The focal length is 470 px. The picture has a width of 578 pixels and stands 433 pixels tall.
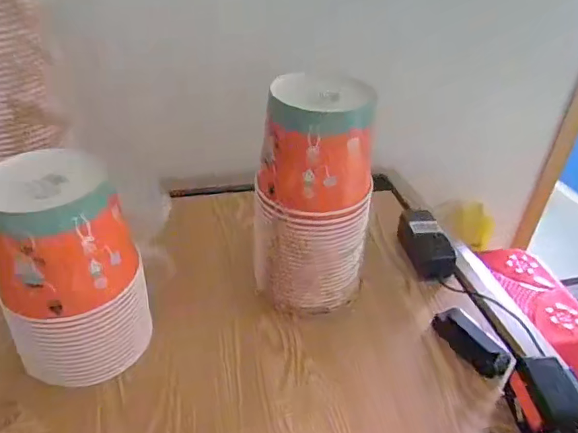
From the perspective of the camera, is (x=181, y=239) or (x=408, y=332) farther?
(x=181, y=239)

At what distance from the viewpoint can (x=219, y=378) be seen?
1.994 feet

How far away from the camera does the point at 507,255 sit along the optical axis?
1138mm

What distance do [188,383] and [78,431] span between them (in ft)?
0.442

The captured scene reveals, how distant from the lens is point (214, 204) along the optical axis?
34.86 inches

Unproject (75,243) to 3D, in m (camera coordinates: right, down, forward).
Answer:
(-0.218, 0.027, 0.476)

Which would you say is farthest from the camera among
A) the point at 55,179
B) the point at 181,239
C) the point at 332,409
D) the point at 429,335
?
the point at 181,239

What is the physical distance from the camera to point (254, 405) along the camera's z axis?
57.6cm

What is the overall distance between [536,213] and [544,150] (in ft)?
0.665

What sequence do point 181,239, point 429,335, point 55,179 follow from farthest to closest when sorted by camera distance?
point 181,239, point 429,335, point 55,179

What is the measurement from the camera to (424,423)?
567mm

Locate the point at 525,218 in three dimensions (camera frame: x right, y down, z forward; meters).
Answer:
(0.722, 0.007, 1.459)

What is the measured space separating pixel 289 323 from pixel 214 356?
0.385 feet

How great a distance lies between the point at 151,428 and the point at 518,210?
1.294 metres

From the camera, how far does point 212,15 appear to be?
111.5 cm

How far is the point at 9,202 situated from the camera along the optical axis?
0.476 m

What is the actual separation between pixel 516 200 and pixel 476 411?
104.7 cm

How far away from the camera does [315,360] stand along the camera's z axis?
0.634 metres

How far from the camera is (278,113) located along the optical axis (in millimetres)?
564

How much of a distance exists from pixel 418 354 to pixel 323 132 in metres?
0.332

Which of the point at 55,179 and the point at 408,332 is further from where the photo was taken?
the point at 408,332

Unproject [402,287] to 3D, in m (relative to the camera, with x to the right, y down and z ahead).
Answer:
(0.177, 0.111, 0.744)
